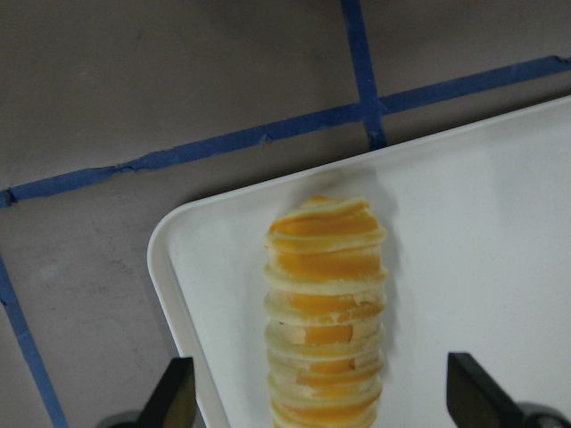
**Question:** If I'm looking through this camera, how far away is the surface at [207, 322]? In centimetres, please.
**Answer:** 25.7

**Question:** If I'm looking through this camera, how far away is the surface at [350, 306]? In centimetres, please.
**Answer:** 21.2

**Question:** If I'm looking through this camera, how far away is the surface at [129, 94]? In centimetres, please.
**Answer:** 22.9

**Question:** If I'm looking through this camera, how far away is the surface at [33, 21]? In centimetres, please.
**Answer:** 22.0

